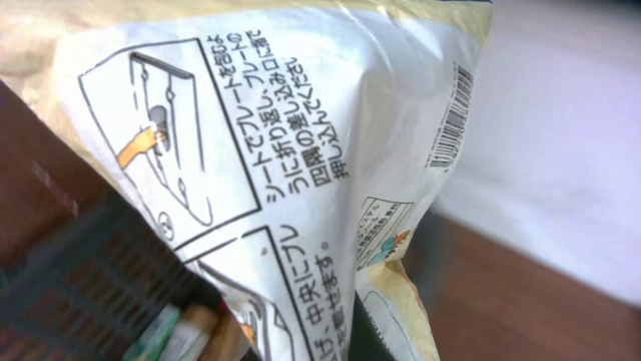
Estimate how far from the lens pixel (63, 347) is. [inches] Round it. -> 13 inches
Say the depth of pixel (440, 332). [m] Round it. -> 0.51 metres
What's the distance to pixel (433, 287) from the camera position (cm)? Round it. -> 56 centimetres
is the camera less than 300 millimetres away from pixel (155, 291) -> no
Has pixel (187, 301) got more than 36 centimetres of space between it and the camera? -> yes
